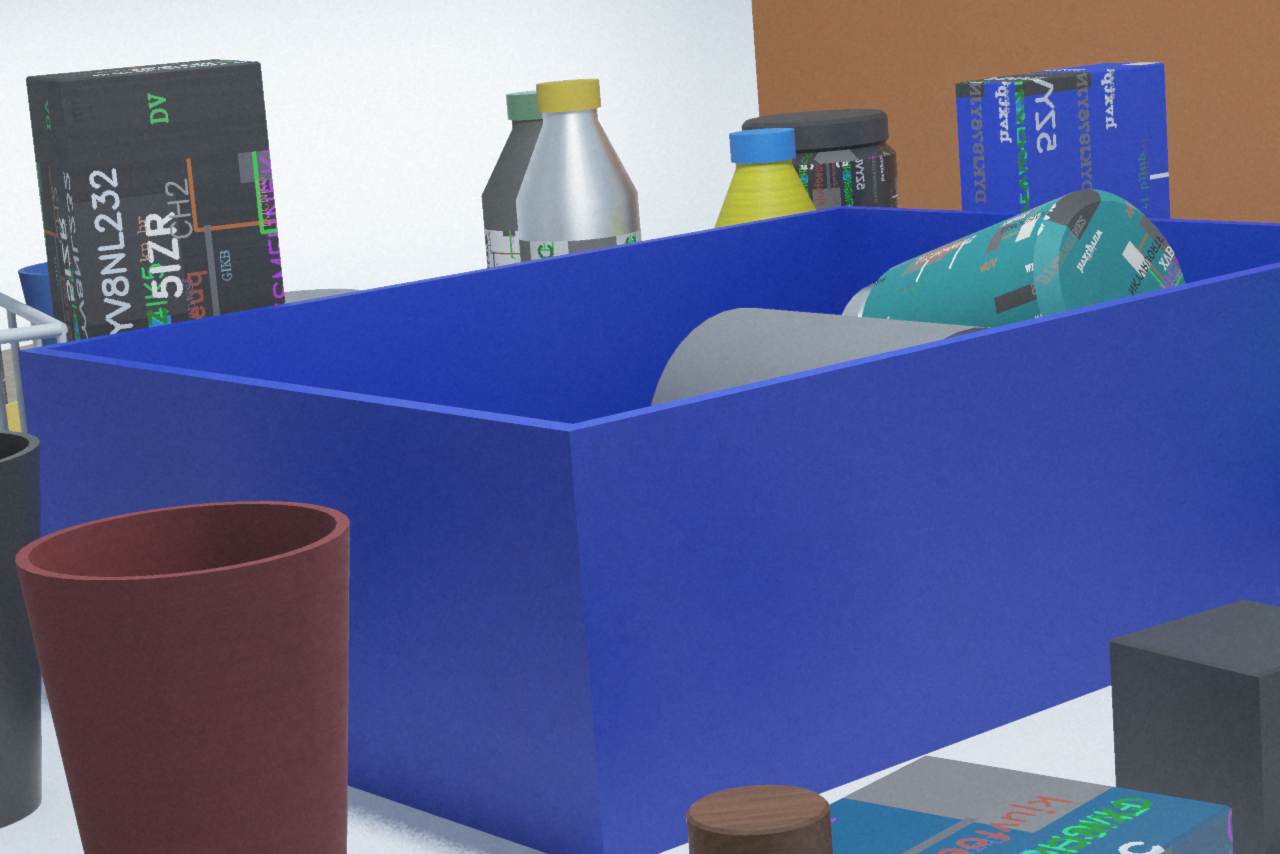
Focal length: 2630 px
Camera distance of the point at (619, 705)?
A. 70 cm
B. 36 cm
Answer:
A.
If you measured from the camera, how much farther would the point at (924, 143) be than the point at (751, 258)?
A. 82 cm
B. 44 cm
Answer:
A.
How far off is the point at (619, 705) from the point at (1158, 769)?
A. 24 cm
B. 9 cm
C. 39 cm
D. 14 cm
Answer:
D.
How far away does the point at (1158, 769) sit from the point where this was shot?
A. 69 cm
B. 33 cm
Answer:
A.
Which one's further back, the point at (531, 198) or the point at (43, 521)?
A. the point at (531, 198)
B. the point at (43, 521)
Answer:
A.
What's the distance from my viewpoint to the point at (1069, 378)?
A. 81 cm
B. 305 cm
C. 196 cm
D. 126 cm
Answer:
A.
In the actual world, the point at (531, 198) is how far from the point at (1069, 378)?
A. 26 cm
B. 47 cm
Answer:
B.
